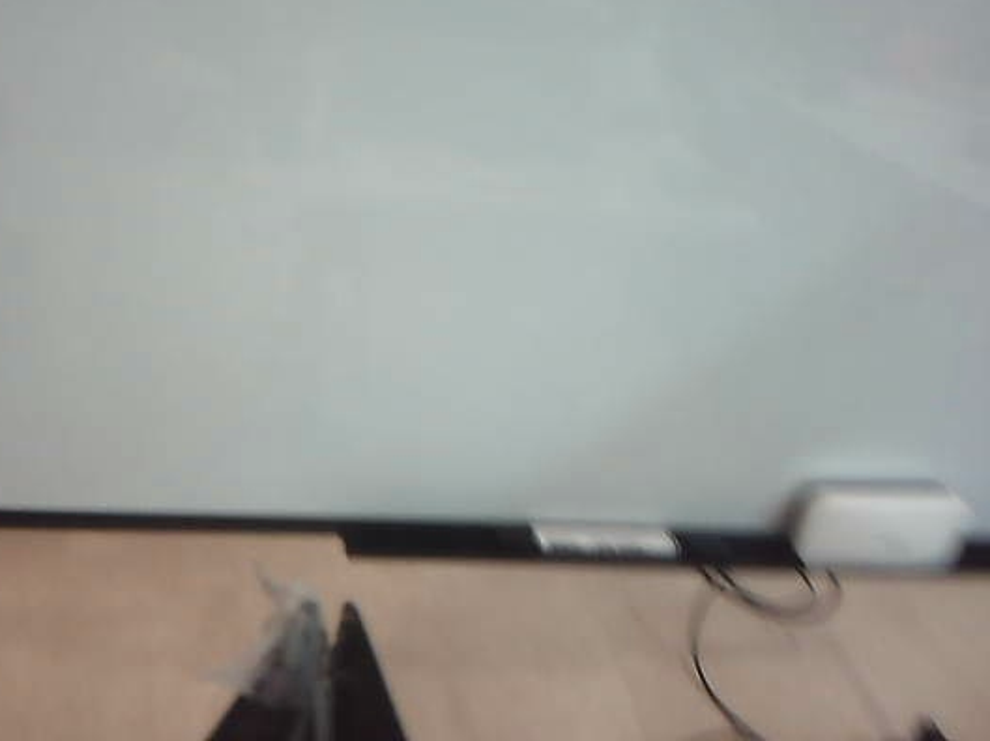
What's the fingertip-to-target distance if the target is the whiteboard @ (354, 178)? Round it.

42 centimeters.

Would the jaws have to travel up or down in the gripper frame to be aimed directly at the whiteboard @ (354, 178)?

Down.

